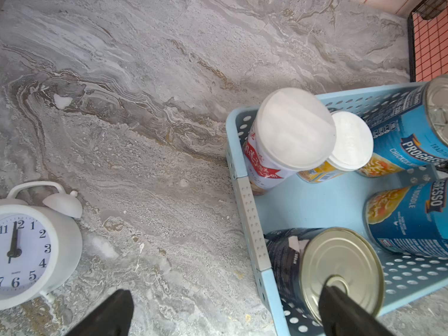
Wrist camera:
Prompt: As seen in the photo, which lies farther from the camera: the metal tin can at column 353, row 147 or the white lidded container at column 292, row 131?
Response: metal tin can

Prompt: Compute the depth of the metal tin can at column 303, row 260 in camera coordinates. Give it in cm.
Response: 15.0

